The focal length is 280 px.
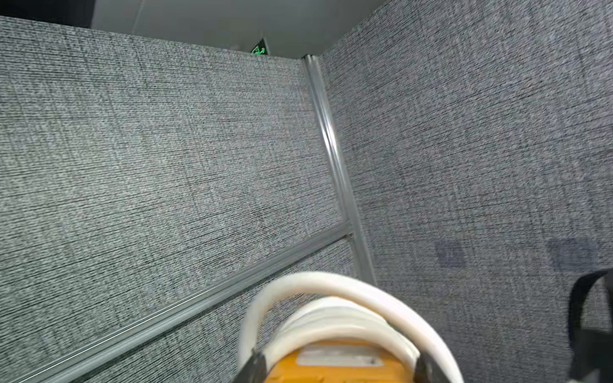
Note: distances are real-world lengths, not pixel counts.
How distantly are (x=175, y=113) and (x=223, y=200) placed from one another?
0.184m

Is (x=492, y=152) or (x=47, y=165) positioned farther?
(x=492, y=152)

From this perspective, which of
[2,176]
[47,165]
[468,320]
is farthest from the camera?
[468,320]

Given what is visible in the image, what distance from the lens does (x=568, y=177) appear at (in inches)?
18.53

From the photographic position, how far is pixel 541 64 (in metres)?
0.475

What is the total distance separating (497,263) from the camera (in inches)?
22.67

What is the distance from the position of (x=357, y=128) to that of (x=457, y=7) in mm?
325

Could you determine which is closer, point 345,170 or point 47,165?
point 47,165

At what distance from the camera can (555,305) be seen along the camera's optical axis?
1.673 feet

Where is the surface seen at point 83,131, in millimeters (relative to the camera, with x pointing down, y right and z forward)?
(-89, -355, 499)

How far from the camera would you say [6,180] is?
1.425ft

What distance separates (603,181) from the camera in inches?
17.27

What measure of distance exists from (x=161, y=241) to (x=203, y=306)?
5.24 inches

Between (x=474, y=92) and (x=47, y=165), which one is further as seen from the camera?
(x=474, y=92)

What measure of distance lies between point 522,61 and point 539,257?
1.170 feet

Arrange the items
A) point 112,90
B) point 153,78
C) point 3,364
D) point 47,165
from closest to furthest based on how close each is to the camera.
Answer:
point 3,364 < point 47,165 < point 112,90 < point 153,78

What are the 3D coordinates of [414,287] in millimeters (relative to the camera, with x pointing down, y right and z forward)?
(246, 295, 731)

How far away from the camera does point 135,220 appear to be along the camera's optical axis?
20.35 inches

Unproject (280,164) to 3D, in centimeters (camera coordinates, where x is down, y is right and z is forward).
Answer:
(-6.1, -6.0, 73.2)

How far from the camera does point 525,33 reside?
19.07 inches

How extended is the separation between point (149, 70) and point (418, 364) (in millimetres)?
653

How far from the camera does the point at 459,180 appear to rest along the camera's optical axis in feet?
1.980

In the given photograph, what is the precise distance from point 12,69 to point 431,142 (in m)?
0.734
